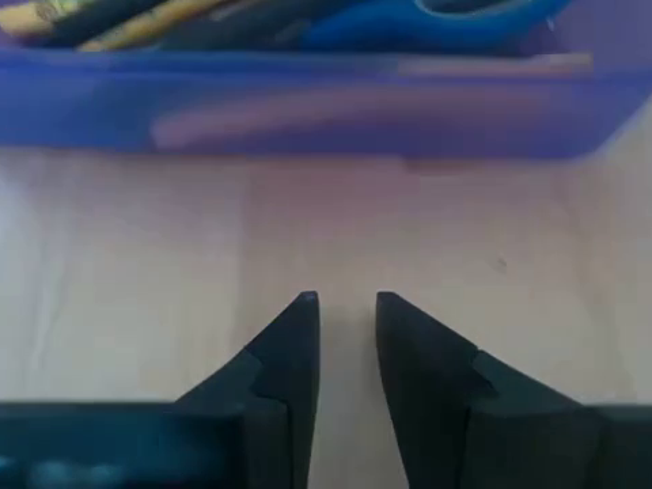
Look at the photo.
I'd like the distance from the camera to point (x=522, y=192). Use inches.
Somewhere near 5.2 inches.

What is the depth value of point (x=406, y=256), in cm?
Somewhere near 12.1 centimetres.

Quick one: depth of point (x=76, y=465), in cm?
Approximately 3.5 centimetres.

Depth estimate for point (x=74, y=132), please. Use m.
I'd say 0.122 metres.

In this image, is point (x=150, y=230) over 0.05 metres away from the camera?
yes

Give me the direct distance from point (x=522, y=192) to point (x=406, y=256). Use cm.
About 4.2 centimetres.

